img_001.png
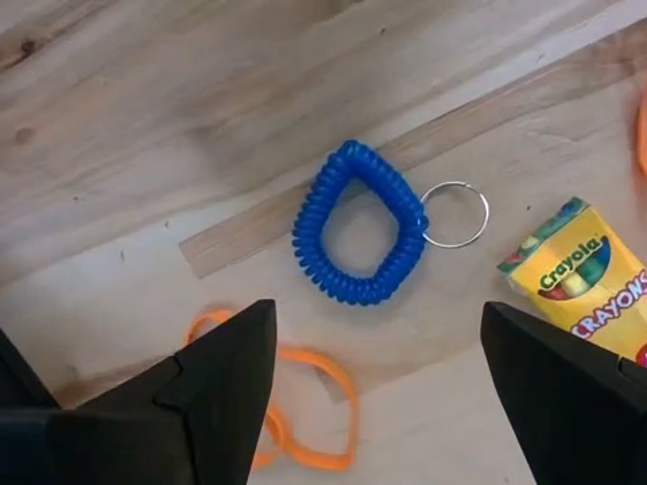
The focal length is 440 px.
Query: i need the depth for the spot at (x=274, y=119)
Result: 149 mm.
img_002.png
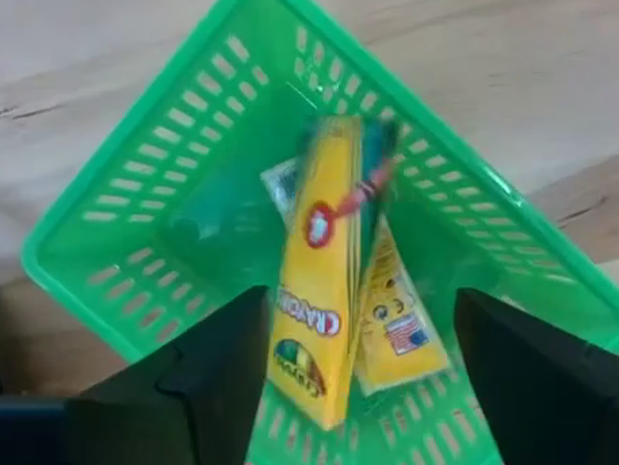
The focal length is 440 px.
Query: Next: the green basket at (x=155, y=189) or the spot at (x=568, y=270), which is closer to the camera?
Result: The spot at (x=568, y=270).
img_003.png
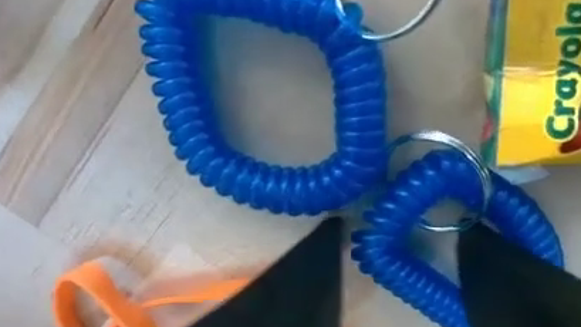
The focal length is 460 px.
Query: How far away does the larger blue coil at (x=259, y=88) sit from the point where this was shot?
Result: 93 mm.
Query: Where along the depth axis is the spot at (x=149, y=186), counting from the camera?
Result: 109 mm.
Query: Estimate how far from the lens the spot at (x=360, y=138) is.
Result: 84 mm.
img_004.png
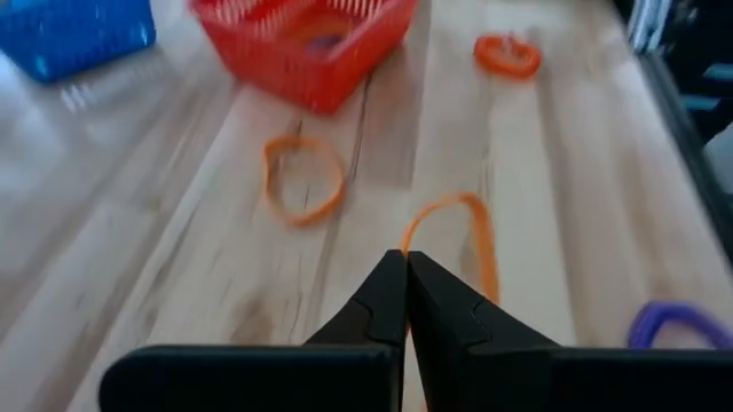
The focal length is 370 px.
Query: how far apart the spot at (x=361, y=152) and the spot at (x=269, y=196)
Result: 65 mm.
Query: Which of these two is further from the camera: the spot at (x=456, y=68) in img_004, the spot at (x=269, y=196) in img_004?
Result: The spot at (x=456, y=68) in img_004.
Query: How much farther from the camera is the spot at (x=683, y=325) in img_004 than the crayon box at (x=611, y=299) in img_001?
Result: 38 mm.
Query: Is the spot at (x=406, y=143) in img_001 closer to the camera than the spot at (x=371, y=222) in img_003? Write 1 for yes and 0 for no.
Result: 0
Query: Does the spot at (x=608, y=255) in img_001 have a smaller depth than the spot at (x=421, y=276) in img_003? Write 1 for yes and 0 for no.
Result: 0
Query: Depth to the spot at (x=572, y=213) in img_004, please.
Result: 222 mm.
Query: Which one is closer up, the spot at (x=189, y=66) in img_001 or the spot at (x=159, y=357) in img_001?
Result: The spot at (x=189, y=66) in img_001.
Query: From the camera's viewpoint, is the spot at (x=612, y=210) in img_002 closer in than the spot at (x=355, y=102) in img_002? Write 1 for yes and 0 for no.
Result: 0
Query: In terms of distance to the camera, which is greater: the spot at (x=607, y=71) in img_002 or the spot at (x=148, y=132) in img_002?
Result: The spot at (x=607, y=71) in img_002.
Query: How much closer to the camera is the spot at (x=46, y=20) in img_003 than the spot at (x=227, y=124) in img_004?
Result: 155 mm.
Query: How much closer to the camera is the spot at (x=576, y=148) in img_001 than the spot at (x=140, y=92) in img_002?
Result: 32 mm.
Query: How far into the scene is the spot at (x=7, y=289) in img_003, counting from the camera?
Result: 130 mm.
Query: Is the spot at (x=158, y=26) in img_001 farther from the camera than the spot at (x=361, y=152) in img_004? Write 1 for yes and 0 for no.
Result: 0
